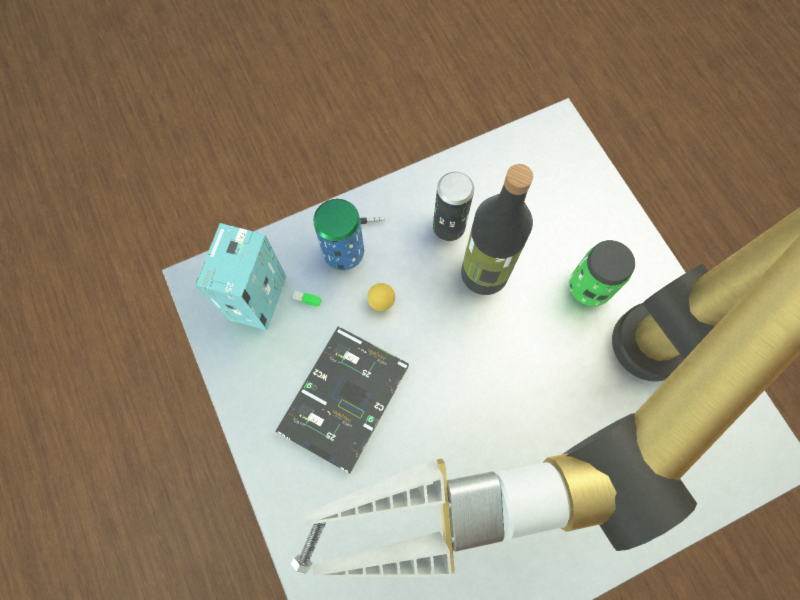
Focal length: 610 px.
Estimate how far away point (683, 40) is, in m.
2.068
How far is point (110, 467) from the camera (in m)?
1.631
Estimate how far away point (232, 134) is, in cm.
195.5
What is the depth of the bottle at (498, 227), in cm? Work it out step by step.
Real span ~ 7.2 cm
Endpoints: (474, 216), (526, 241)
Span in pixels = sqrt((526 - 474)**2 + (241 - 216)**2) = 58 px
Depth = focal length * real span / span in pixels = 610 * 7.2 / 58 = 75.7 cm
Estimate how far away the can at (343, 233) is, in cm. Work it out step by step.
Real span ~ 6.2 cm
Endpoints: (318, 239), (361, 229)
Span in pixels = sqrt((361 - 318)**2 + (239 - 229)**2) = 44 px
Depth = focal length * real span / span in pixels = 610 * 6.2 / 44 = 86.0 cm
